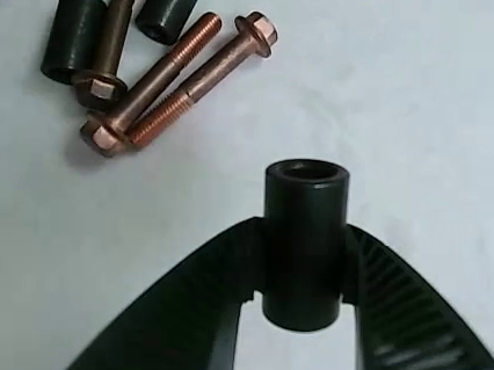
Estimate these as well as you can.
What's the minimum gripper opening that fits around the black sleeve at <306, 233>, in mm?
20
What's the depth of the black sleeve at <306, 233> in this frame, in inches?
4.9
